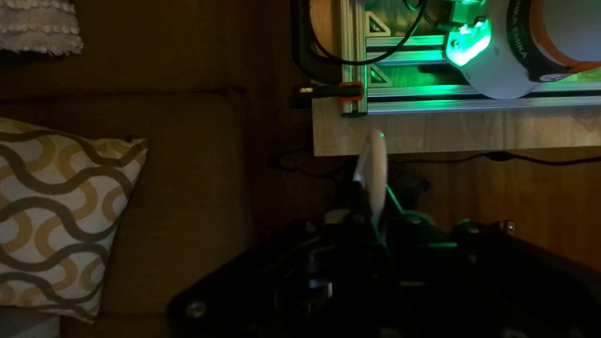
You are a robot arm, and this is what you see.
| nearer to lens (pixel x=127, y=96 / pixel x=56, y=158) | pixel x=56, y=158 |
| closer to camera (pixel x=113, y=252 vs pixel x=36, y=280) | pixel x=36, y=280 |
| front-most of pixel x=573, y=245, pixel x=169, y=166 | pixel x=169, y=166 |
| pixel x=163, y=122 camera depth | 85.6 centimeters |
| straight-line distance pixel x=169, y=166 to pixel x=127, y=96 | 21.8 centimeters |
